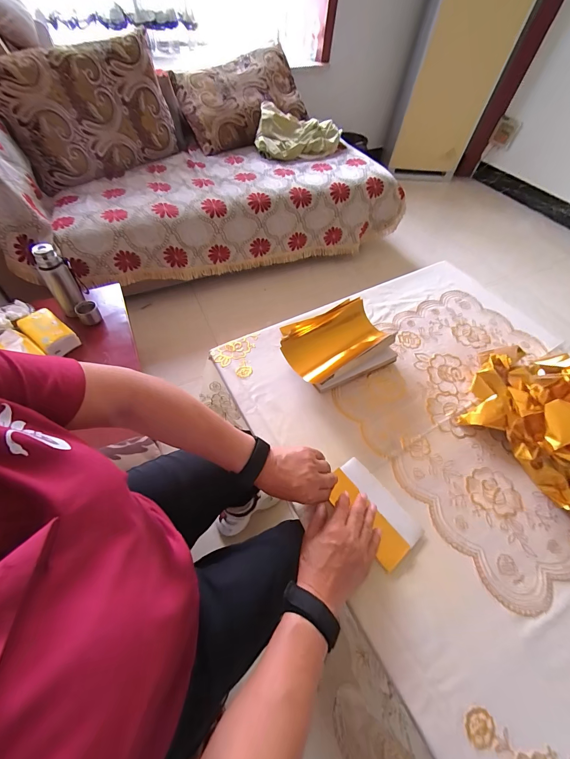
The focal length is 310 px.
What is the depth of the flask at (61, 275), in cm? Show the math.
Endpoints: (33, 245), (75, 316)
Actual size ~ 24.7 cm
Size in the image = sqrt((75 - 33)**2 + (316 - 245)**2) = 82 px
Depth = focal length * actual size / size in the image = 310 * 24.7 / 82 = 93.4 cm
